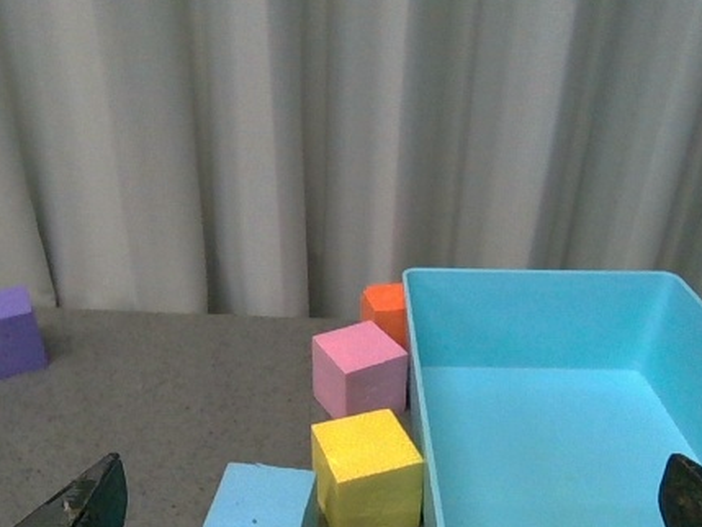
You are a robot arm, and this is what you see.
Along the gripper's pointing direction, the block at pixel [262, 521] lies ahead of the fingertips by 20 centimeters.
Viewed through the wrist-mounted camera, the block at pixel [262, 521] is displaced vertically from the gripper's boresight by 22 centimeters down.
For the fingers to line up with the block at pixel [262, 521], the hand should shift 5 centimeters left.
